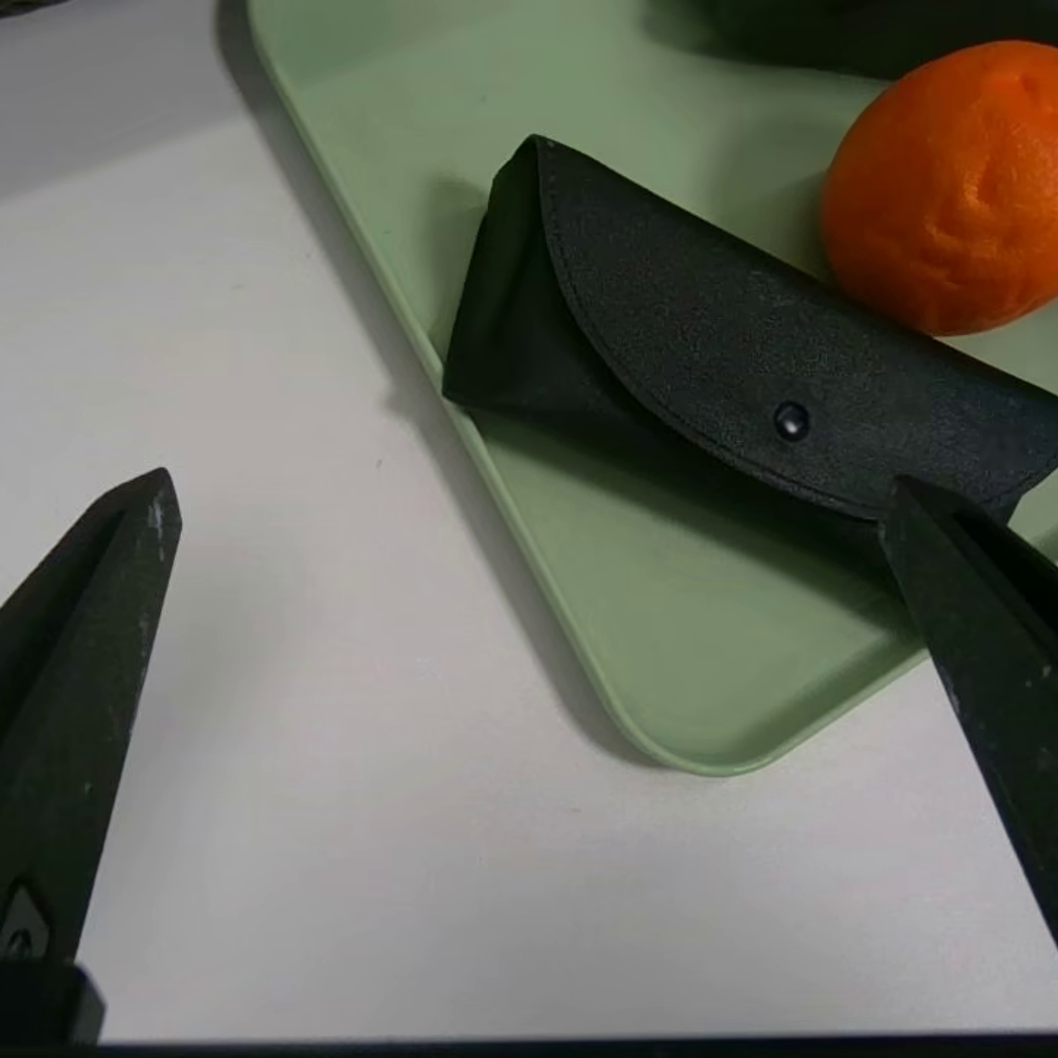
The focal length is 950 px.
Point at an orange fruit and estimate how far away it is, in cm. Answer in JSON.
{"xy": [986, 159], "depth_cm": 23.0}
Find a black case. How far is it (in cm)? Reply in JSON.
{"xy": [647, 340], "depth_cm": 23.1}
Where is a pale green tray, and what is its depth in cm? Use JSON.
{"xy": [738, 641], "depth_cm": 26.5}
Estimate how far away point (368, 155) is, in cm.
26.8
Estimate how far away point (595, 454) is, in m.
0.248
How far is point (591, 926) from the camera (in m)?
0.245
